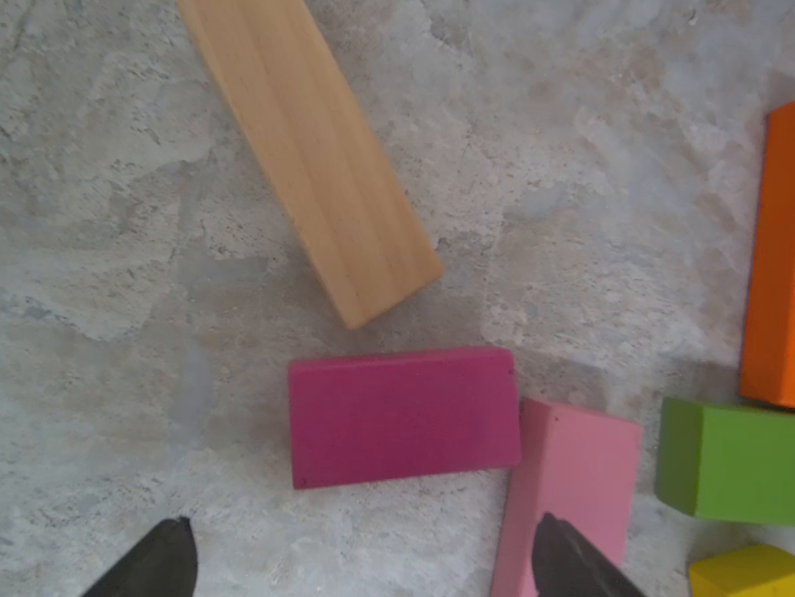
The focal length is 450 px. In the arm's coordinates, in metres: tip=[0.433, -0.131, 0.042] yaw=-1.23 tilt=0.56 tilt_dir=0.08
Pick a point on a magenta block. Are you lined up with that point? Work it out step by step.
Magenta block: at (401, 416)
Where the gripper would land: (351, 488)
Offset right in the picture ≈ 0.010 m
Offset up in the picture ≈ 0.020 m
Picture right, in the arm's axes = (cos(yaw), sin(yaw)) = (cos(-1.23), sin(-1.23)) = (0.334, -0.942)
Picture up, in the arm's axes = (-sin(yaw), cos(yaw)) = (0.942, 0.334)
Move = offset right * picture right + offset up * picture up = 0.010 * (0.334, -0.942) + 0.020 * (0.942, 0.334) = (0.022, -0.003) m
New position = tip + move = (0.433, -0.131) + (0.022, -0.003) = (0.455, -0.134) m
Length of the move = sqrt(0.022^2 + (-0.003)^2) = 0.022 m
Lined up (within 0.02 m)? 0.022 >= 0.02, so no
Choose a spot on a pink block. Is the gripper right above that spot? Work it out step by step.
Pink block: at (569, 472)
Where the gripper would land: (351, 488)
Offset right in the picture ≈ 0.054 m
Offset up in the picture ≈ 0.005 m
Picture right, in the arm's axes = (cos(yaw), sin(yaw)) = (cos(-1.23), sin(-1.23)) = (0.334, -0.942)
Picture up, in the arm's axes = (-sin(yaw), cos(yaw)) = (0.942, 0.334)
Move = offset right * picture right + offset up * picture up = 0.054 * (0.334, -0.942) + 0.005 * (0.942, 0.334) = (0.023, -0.049) m
New position = tip + move = (0.433, -0.131) + (0.023, -0.049) = (0.456, -0.180) m
Length of the move = sqrt(0.023^2 + (-0.049)^2) = 0.054 m
Lined up (within 0.02 m)? 0.054 >= 0.02, so no
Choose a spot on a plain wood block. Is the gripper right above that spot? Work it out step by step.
Plain wood block: at (309, 137)
Where the gripper would land: (351, 488)
Offset right in the picture ≈ -0.013 m
Offset up in the picture ≈ 0.084 m
Picture right, in the arm's axes = (cos(yaw), sin(yaw)) = (cos(-1.23), sin(-1.23)) = (0.334, -0.942)
Picture up, in the arm's axes = (-sin(yaw), cos(yaw)) = (0.942, 0.334)
Move = offset right * picture right + offset up * picture up = -0.013 * (0.334, -0.942) + 0.084 * (0.942, 0.334) = (0.075, 0.040) m
New position = tip + move = (0.433, -0.131) + (0.075, 0.040) = (0.508, -0.091) m
Length of the move = sqrt(0.075^2 + 0.040^2) = 0.085 m
Lined up (within 0.02 m)? 0.085 >= 0.02, so no
